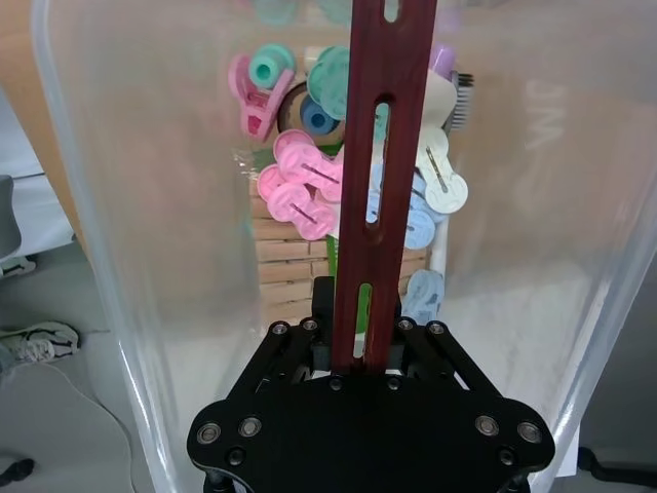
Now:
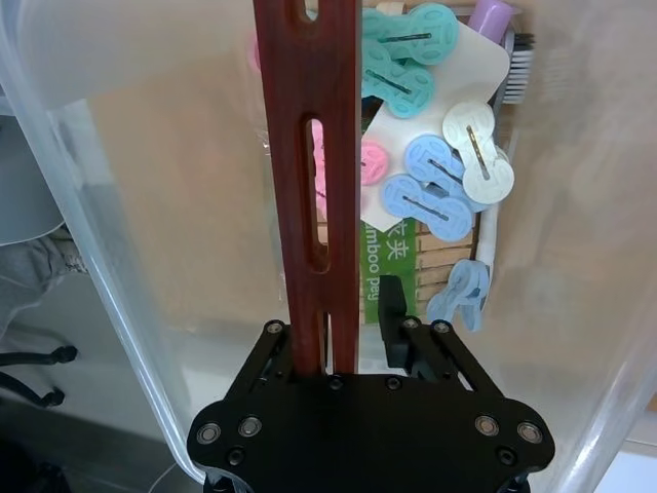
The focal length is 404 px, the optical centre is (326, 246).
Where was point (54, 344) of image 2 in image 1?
[9, 462]
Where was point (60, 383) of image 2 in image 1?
out of view
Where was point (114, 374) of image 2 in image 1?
[81, 476]
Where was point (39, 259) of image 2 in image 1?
out of view
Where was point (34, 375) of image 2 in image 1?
out of view
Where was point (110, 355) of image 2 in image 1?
[73, 455]
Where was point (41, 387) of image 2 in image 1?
out of view
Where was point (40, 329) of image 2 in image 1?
out of view
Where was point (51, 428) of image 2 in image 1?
out of view
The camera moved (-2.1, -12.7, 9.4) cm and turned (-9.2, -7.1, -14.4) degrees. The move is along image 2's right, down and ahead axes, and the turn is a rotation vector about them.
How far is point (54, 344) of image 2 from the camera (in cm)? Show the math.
In image 1: (9, 462)
Lens distortion: small
Corrected for the turn = (9, 462) rotated by (9.2, 7.1, 14.4) degrees = (67, 305)
Disparity in y = 305 - 344 = -39 px
Pixels from centre = 305 - 246 = 59 px
Depth = (focal length · move down - pixels from centre · move ahead) / disparity = (404 · (-12.7) - 59 · 9.4) / (-39) = (-5130.8 - 554.6) / (-39) = -5685.4 / (-39) = 145.8 cm
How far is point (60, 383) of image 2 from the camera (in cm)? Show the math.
In image 1: out of view, so can't triangulate
Depth ≈ 158.5 cm
